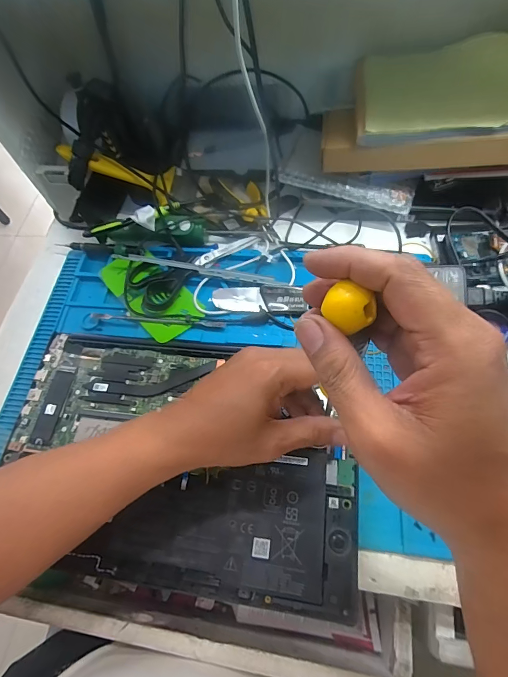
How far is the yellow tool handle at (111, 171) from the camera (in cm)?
45.8
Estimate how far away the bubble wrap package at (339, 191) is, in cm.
44.5
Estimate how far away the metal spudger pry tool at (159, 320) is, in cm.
42.4
